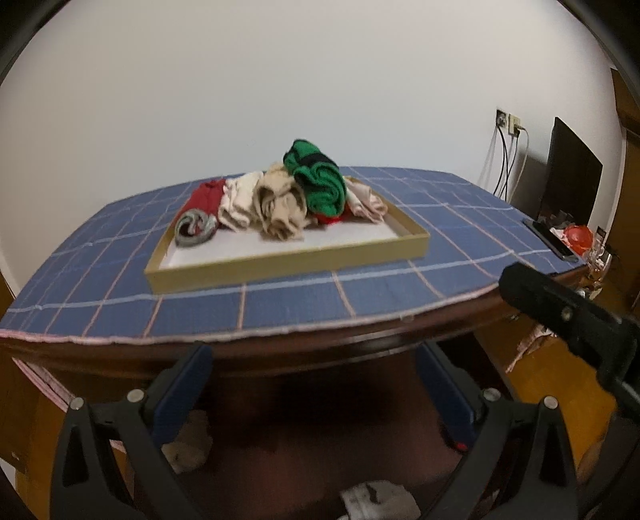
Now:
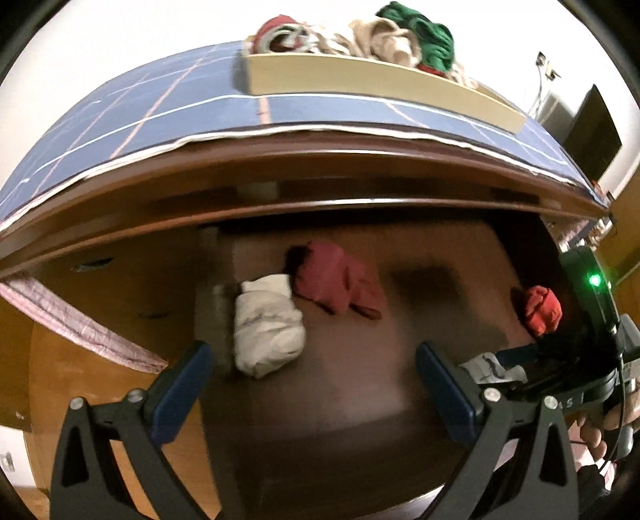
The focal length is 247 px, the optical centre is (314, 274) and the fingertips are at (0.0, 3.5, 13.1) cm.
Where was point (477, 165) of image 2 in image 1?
[298, 349]
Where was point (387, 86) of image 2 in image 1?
[251, 274]
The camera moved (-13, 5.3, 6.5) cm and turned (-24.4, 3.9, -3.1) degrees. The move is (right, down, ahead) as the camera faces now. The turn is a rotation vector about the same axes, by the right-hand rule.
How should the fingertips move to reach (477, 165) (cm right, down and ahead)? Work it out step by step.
Match in image 1: (298, 349)
Lens distortion: too large to triangulate
Depth by eye ≈ 13.0 cm
Right of the camera ≈ 11.2 cm
Down from the camera ≈ -7.5 cm
Offset = (right, down, depth) − fingertips = (11.2, -7.5, 13.0) − (0.0, 3.5, 13.1) = (11.2, -11.0, -0.1) cm
Would closing now pinch that exact spot? no
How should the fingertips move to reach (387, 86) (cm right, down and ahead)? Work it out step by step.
Match in image 1: (251, 274)
Lens distortion: too large to triangulate
Depth by eye ≈ 14.2 cm
Right of the camera ≈ 5.6 cm
Down from the camera ≈ -14.5 cm
Offset = (right, down, depth) − fingertips = (5.6, -14.5, 14.2) − (0.0, 3.5, 13.1) = (5.6, -18.0, 1.1) cm
Would closing now pinch that exact spot? no
